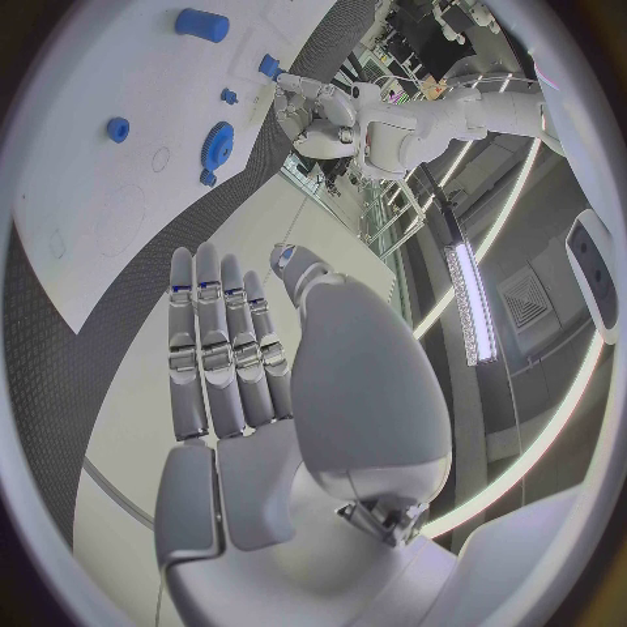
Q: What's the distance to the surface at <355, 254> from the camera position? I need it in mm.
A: 1191 millimeters
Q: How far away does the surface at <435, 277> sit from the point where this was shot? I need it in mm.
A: 2015 millimeters
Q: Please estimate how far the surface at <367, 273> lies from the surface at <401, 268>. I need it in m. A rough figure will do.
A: 1.40 meters
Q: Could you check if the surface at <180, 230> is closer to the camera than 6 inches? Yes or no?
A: no
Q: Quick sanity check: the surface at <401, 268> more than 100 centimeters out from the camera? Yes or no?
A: yes
